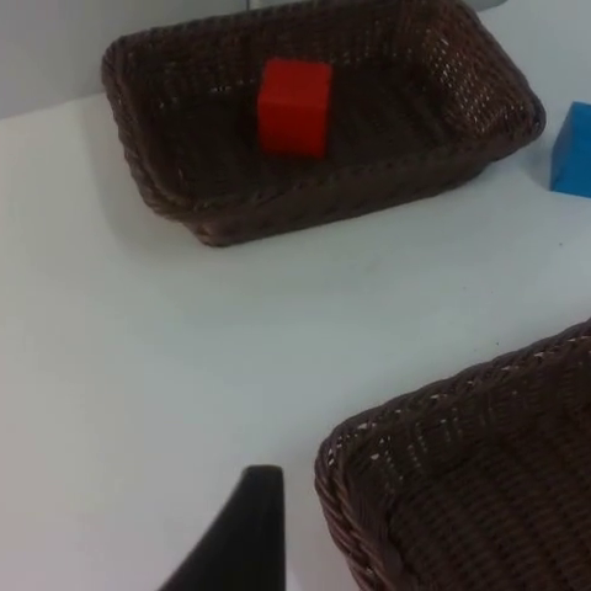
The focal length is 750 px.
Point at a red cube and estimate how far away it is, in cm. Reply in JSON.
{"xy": [294, 91], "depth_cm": 54.4}
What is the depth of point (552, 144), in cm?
62.4
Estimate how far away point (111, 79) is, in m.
0.543
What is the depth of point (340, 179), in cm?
49.9
